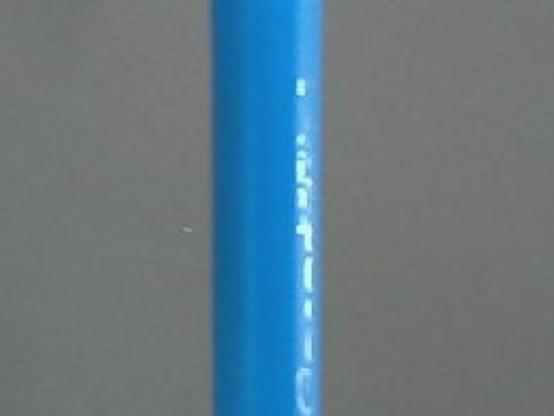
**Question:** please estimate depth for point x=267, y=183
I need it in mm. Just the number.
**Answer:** 138

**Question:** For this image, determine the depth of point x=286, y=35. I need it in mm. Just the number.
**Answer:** 136

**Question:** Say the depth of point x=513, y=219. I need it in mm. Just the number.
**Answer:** 389

